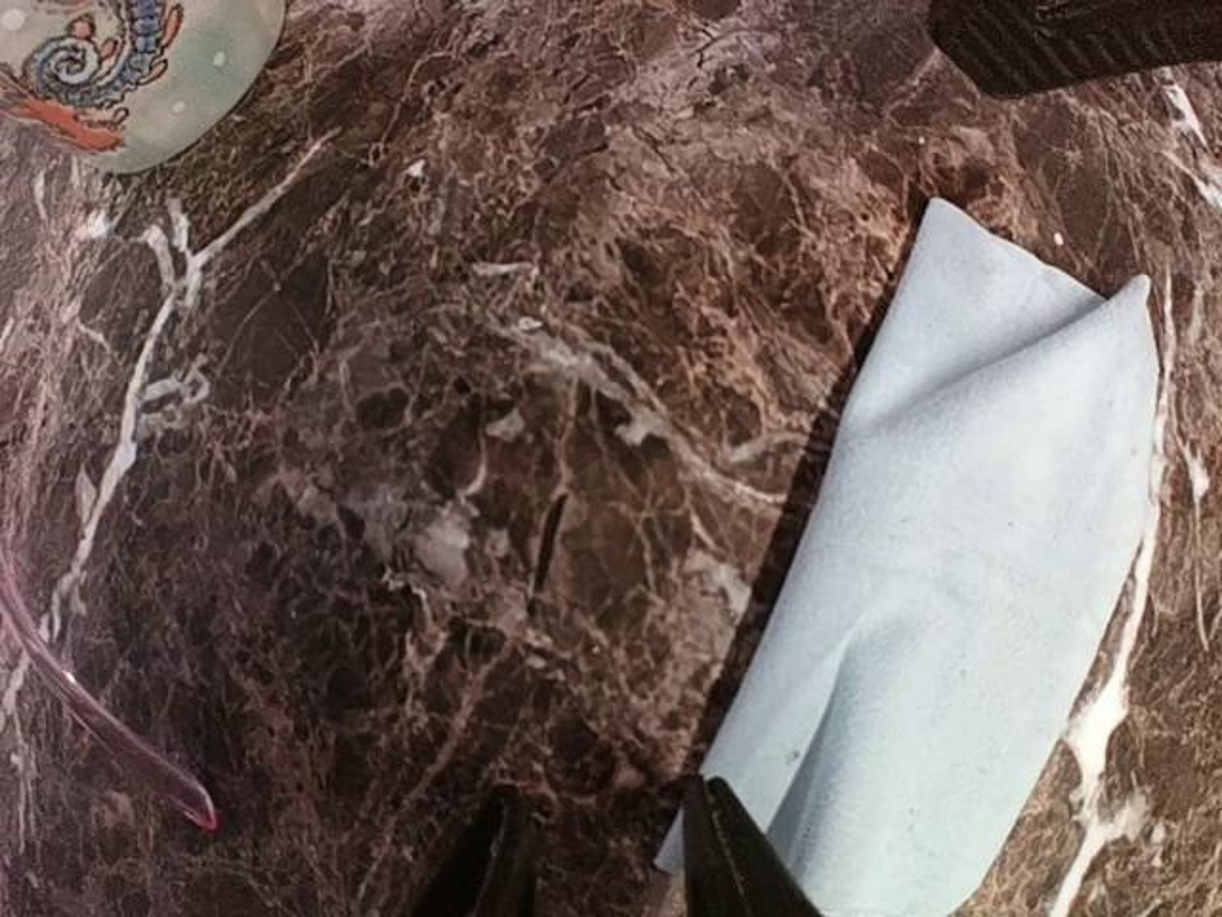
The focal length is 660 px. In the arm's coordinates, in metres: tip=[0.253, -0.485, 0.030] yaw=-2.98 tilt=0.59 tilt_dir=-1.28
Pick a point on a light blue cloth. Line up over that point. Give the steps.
Light blue cloth: pixel (898, 717)
Spot straight below the gripper: (616, 782)
Gap right in the image ≈ 0.049 m
Gap up in the image ≈ 0.010 m
Image right, in the arm's axes = (cos(yaw), sin(yaw)) = (cos(-2.98), sin(-2.98)) = (-0.987, -0.161)
Image up, in the arm's axes = (-sin(yaw), cos(yaw)) = (0.161, -0.987)
Move = gap right * image right + gap up * image up = 0.049 * (-0.987, -0.161) + 0.010 * (0.161, -0.987) = (-0.047, -0.018) m
New position = tip + move = (0.253, -0.485) + (-0.047, -0.018) = (0.206, -0.503) m
Length of the move = sqrt((-0.047)^2 + (-0.018)^2) = 0.050 m
Lined up before the move (within 0.02 m)? 0.050 >= 0.02, so no
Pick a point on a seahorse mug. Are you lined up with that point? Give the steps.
Seahorse mug: pixel (125, 81)
Spot straight below the gripper: (616, 782)
Gap right in the image ≈ -0.104 m
Gap up in the image ≈ 0.140 m
Image right, in the arm's axes = (cos(yaw), sin(yaw)) = (cos(-2.98), sin(-2.98)) = (-0.987, -0.161)
Image up, in the arm's axes = (-sin(yaw), cos(yaw)) = (0.161, -0.987)
Move = gap right * image right + gap up * image up = -0.104 * (-0.987, -0.161) + 0.140 * (0.161, -0.987) = (0.125, -0.121) m
New position = tip + move = (0.253, -0.485) + (0.125, -0.121) = (0.378, -0.606) m
Length of the move = sqrt(0.125^2 + (-0.121)^2) = 0.174 m
Lined up (within 0.02 m)? 0.174 >= 0.02, so no
